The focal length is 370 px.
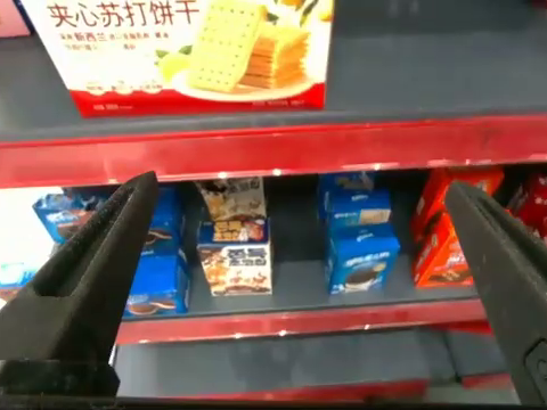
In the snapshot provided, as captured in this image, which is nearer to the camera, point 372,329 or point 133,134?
point 133,134

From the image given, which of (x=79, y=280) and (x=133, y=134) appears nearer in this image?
(x=79, y=280)

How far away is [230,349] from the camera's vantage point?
91.3cm

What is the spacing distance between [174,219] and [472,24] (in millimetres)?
500

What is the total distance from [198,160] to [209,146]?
0.017 meters

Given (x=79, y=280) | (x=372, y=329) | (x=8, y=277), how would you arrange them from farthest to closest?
(x=372, y=329) > (x=8, y=277) > (x=79, y=280)

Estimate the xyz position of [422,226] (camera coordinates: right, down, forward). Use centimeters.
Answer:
(26.7, 3.8, 67.3)

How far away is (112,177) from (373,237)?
38.5cm

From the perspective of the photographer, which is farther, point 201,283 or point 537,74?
point 201,283

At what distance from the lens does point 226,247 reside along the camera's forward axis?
21.46 inches

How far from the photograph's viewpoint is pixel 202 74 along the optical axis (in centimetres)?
29.0

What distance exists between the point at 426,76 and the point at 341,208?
0.284 m

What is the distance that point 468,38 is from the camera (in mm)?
384

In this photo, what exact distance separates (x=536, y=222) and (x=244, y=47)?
0.633m

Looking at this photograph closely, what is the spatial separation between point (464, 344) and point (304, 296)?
524 mm

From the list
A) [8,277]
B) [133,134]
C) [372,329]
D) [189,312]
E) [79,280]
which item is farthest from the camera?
[372,329]

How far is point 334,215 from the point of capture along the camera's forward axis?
60.2cm

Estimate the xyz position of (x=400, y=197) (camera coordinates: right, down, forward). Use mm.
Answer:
(256, -15, 756)

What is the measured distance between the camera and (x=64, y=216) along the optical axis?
25.78 inches

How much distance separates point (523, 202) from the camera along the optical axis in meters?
0.664

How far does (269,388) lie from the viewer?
867 millimetres

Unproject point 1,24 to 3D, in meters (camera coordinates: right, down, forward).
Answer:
(-0.282, -0.188, 0.387)

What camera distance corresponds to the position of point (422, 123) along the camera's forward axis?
0.313 meters
